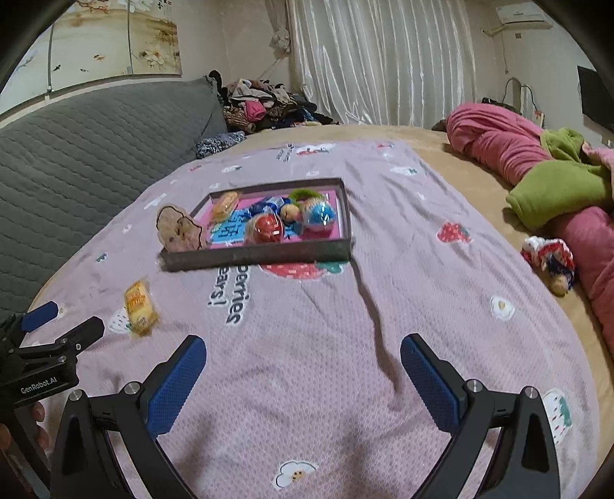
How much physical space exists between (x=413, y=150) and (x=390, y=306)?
0.774 metres

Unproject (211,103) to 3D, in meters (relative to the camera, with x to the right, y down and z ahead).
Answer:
(-0.657, -1.154, 1.259)

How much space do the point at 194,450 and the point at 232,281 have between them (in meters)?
0.217

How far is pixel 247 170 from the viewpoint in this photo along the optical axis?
64.9cm

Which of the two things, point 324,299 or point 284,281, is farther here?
point 284,281

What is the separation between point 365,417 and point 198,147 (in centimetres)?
145.7

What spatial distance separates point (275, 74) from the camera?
193.2 centimetres

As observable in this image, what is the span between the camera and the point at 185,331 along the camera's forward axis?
9.34 inches

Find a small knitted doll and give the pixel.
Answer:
(549,257)

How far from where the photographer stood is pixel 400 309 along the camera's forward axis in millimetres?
221

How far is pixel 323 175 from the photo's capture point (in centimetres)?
53.7

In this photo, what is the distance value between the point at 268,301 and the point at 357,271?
0.366 ft

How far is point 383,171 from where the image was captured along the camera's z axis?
1.753ft

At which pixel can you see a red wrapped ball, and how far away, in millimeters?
[269, 229], 314 millimeters

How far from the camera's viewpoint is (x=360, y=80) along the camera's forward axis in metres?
1.809

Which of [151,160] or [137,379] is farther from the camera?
[151,160]

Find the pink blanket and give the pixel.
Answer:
[499,142]

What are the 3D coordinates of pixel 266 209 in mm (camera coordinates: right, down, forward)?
(-65, -102, 391)

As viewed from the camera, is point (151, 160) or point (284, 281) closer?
point (284, 281)

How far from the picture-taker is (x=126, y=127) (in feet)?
2.120
